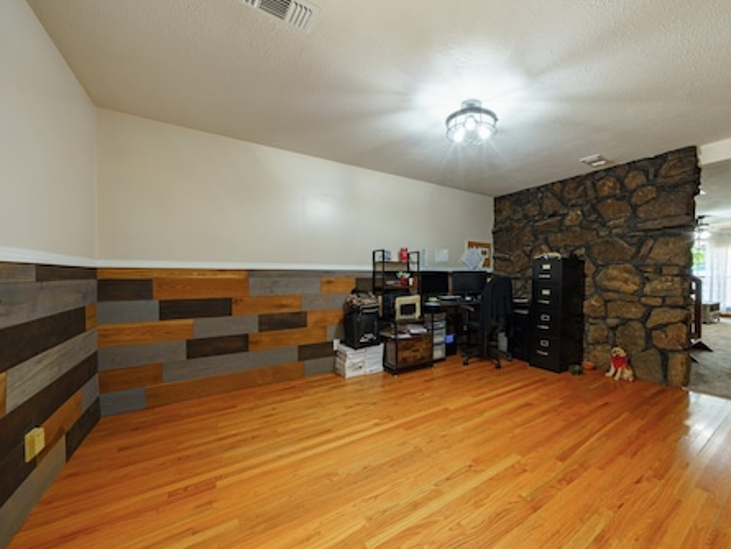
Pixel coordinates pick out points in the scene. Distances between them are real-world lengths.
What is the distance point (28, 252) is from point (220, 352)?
5.19 feet

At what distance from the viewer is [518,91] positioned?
199cm

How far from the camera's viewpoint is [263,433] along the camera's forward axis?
238 centimetres

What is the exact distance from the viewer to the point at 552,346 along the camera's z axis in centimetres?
324

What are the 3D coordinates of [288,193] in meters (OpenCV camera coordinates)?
(-0.68, -0.83, 3.54)

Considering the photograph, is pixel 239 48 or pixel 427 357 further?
pixel 427 357

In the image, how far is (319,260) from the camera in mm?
3666

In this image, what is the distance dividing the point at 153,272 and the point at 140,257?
0.48 ft

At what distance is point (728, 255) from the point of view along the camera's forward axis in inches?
240

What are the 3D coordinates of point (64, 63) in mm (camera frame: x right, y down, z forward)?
(-1690, -1248, 2353)

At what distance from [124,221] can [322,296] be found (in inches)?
66.8

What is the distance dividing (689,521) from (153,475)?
2716mm

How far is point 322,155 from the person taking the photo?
357 centimetres

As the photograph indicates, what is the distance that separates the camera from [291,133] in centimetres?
309

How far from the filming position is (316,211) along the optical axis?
12.0 ft

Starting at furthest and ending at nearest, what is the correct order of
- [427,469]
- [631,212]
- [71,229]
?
[631,212] → [71,229] → [427,469]

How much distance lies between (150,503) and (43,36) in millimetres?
2428

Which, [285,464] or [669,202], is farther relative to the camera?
[669,202]

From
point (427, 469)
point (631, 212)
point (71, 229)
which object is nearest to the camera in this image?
point (427, 469)

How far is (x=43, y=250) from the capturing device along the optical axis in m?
2.06

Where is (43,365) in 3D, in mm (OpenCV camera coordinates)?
(-1520, 461, 1960)

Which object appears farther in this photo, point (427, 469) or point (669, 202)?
point (669, 202)

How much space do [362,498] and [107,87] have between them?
10.1 feet
